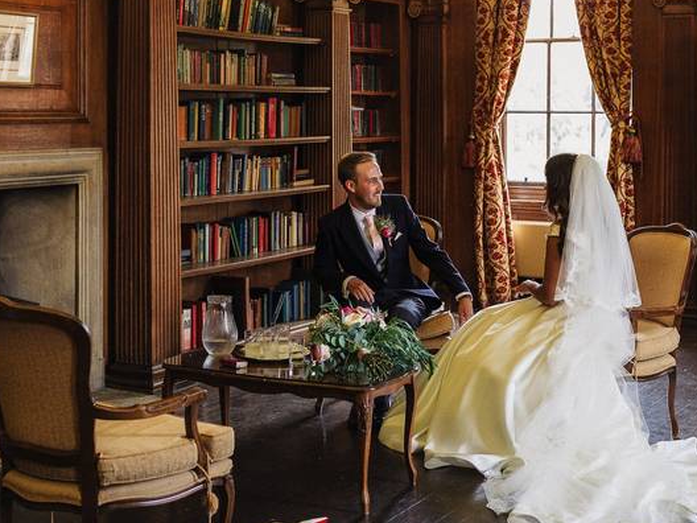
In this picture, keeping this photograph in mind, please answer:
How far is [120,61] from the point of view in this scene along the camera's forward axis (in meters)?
7.19

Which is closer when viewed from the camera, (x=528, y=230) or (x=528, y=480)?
(x=528, y=480)

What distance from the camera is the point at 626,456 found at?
523 cm

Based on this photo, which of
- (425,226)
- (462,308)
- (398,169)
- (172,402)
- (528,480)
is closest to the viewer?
(172,402)

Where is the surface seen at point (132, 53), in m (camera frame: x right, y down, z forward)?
(-1.26, -1.21, 7.16)

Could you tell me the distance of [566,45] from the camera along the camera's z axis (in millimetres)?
10328

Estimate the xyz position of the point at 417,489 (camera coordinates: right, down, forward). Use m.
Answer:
(0.31, 1.00, 5.48)

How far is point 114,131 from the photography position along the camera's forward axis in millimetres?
7288

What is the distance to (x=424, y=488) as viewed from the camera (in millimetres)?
5497

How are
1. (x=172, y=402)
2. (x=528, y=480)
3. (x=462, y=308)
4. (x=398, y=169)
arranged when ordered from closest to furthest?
(x=172, y=402) < (x=528, y=480) < (x=462, y=308) < (x=398, y=169)

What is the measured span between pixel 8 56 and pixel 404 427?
9.49 ft

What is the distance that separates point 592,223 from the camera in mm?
5653

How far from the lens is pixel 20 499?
4.24 m

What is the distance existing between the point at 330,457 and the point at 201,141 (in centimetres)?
251

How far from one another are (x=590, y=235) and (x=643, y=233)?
125 cm

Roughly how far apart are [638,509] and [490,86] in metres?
5.77

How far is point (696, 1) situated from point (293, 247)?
3644mm

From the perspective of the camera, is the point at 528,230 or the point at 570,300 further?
the point at 528,230

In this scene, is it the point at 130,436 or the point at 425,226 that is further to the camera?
the point at 425,226

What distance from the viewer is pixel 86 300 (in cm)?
725

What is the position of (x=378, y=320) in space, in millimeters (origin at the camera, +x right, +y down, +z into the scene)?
(134, 264, 5563)

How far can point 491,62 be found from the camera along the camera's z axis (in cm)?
1017

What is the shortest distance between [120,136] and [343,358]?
8.77 feet
